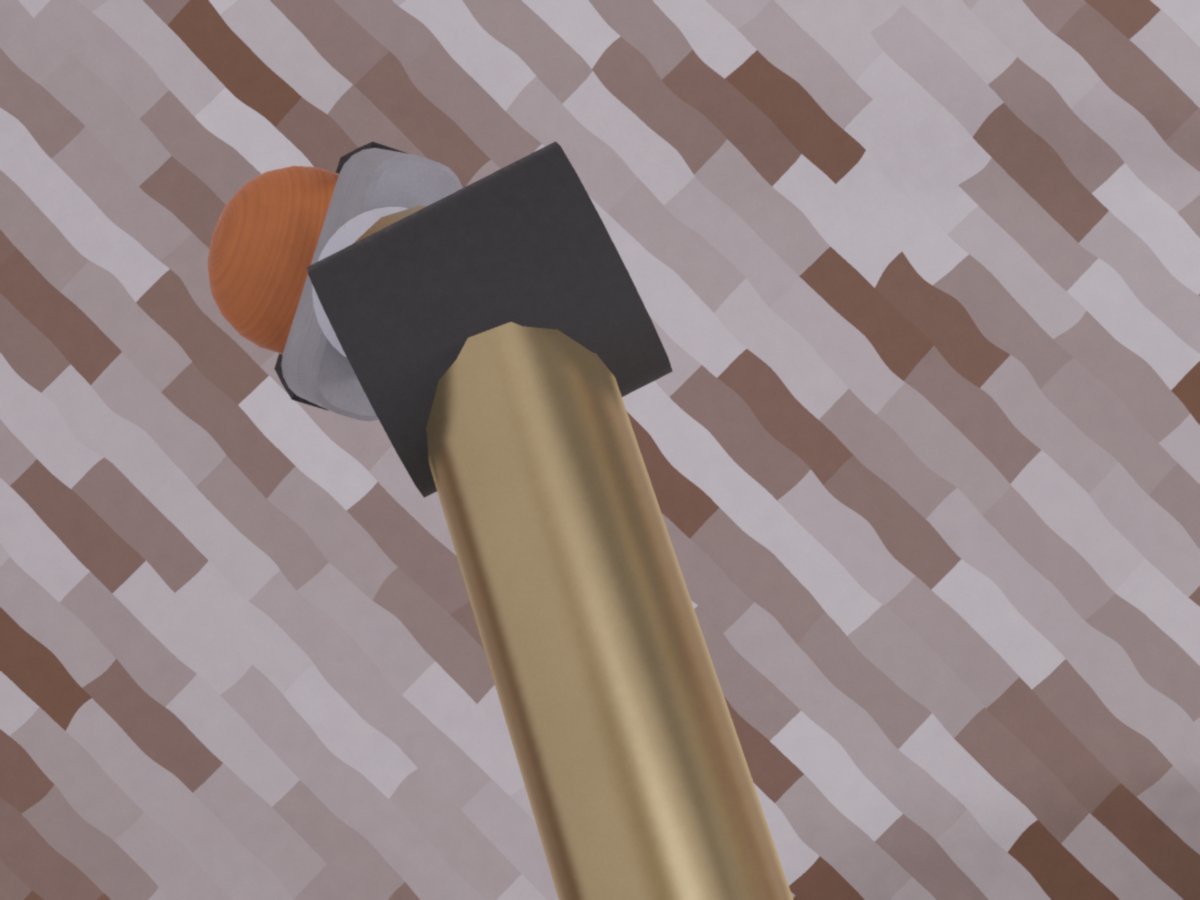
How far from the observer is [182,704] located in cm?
148.3

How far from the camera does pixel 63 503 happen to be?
148.6 centimetres

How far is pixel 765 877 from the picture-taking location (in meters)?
0.947

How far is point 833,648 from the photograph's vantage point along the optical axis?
1483 mm

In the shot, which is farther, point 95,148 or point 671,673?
point 95,148

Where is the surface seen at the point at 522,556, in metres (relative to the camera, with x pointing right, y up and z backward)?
(-0.023, -0.031, -1.003)

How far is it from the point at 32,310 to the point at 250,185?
254mm

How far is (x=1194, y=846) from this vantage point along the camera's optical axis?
1480 mm

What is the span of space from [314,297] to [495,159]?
33.0cm

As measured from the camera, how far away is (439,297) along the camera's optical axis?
3.432ft

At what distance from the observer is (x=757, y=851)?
0.952 m

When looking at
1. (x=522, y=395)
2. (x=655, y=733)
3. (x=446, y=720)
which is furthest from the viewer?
(x=446, y=720)

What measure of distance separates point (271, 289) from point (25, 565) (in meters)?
0.292

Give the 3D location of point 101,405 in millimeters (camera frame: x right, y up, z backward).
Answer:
(-219, 20, -1488)

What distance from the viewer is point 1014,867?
1.480 m

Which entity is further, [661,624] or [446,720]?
[446,720]

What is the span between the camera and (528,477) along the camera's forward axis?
101.4 cm

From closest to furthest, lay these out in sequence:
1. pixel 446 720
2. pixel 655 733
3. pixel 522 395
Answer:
pixel 655 733, pixel 522 395, pixel 446 720

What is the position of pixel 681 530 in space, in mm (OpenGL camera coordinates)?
(36, -35, -1485)

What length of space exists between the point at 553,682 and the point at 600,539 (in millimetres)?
48

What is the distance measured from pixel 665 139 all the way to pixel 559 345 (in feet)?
1.510

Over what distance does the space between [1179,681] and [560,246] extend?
0.537m
